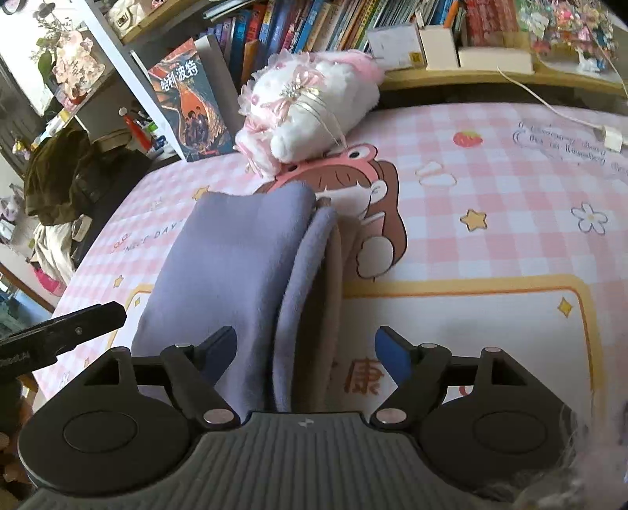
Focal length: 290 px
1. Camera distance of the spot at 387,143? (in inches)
Looks like 13.5 inches.
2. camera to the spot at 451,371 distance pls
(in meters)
Estimated at 0.079 meters.
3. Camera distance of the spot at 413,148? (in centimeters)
Estimated at 31.9 centimeters.
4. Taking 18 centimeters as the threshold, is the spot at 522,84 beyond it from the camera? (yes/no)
yes
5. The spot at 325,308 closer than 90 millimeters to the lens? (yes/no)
no
